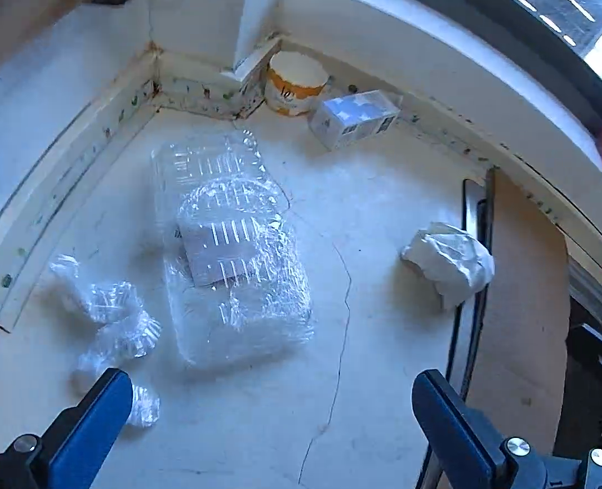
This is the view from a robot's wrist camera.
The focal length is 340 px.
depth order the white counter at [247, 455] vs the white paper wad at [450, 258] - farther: the white paper wad
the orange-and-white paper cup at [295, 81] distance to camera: 11.5 inches
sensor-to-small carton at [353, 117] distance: 11.9 inches
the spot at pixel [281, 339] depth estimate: 9.1 inches
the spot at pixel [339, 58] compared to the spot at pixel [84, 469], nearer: the spot at pixel [84, 469]
